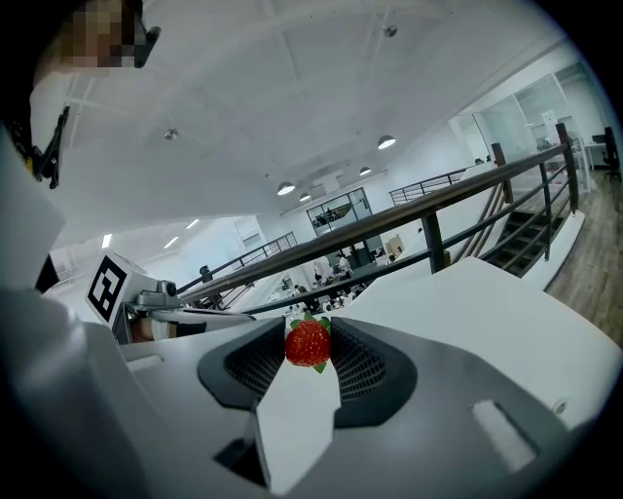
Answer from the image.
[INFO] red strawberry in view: True.
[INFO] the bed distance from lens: No bed visible.
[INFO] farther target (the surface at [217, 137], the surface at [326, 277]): The surface at [326, 277].
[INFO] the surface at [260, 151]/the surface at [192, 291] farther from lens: The surface at [260, 151].
